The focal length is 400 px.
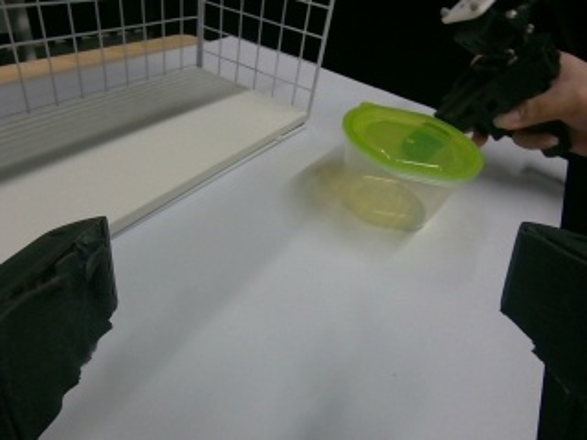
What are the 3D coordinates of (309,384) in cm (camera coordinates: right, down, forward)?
(0.7, 8.1, 19.7)

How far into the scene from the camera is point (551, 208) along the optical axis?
383mm

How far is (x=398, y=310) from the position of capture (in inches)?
9.73

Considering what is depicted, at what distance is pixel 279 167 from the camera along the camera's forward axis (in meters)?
0.349

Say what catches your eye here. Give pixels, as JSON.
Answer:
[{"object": "container", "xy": [409, 154]}]

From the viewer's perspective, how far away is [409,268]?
0.916 feet

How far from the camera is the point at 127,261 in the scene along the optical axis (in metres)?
0.235

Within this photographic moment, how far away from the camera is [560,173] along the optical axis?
0.448m

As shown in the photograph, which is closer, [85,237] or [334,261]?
[85,237]

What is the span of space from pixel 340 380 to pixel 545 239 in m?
0.147

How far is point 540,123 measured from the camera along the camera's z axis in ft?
1.200

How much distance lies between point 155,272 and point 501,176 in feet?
1.161

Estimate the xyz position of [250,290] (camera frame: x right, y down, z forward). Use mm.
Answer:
(-26, 42, 236)

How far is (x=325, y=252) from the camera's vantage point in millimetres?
276

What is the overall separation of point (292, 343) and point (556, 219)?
29.2 cm

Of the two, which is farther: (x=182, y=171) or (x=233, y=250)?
(x=182, y=171)

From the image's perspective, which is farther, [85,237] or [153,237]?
[153,237]

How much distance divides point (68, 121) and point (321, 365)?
0.276m
